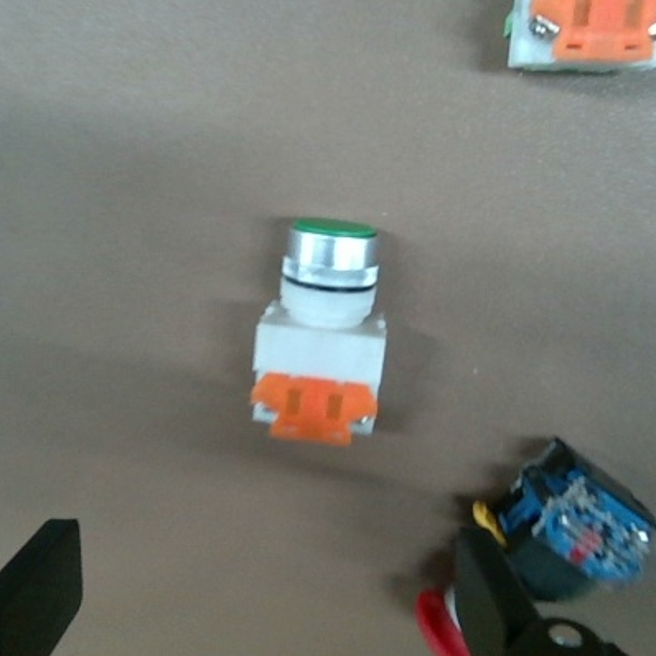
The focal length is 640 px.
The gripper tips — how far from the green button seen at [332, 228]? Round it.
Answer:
9 centimeters
